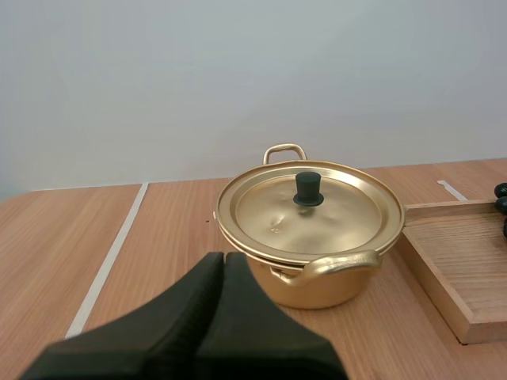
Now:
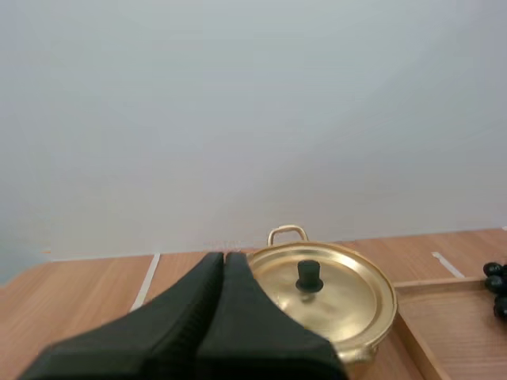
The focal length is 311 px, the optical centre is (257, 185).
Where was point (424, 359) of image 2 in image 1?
[428, 275]
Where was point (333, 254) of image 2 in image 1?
[334, 172]
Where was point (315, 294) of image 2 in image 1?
[315, 208]
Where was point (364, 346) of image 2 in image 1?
[370, 252]
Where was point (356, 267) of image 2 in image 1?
[359, 184]
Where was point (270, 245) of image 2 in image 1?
[266, 164]
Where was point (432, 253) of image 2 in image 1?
[438, 181]
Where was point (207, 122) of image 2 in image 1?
[194, 28]
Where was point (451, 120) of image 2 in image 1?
[473, 30]
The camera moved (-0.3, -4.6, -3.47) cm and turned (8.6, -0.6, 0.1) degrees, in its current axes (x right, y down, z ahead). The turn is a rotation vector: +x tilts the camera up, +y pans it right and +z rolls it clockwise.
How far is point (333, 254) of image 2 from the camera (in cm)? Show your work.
Same point in image 1: (334, 172)
Lens distortion: small
Corrected for the turn = (334, 172) rotated by (-8.6, 0.6, -0.1) degrees = (338, 219)
Shift in y = 219 - 254 = -35 px
Pixels from centre = 219 - 185 = 34 px
Depth = (focal length * move down - pixels from centre * move ahead) / shift = (311 * (-4.6) - 34 * (-3.47)) / (-35) = (-1430.6 - (-117.98)) / (-35) = -1312.62 / (-35) = 37.5 cm
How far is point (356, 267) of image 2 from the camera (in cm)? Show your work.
Same point in image 1: (359, 184)
Lens distortion: small
Corrected for the turn = (359, 184) rotated by (-8.6, 0.6, -0.1) degrees = (364, 231)
Shift in y = 231 - 267 = -36 px
Pixels from centre = 231 - 185 = 46 px
Depth = (focal length * move down - pixels from centre * move ahead) / shift = (311 * (-4.6) - 46 * (-3.47)) / (-36) = (-1430.6 - (-159.62)) / (-36) = -1270.98 / (-36) = 35.3 cm
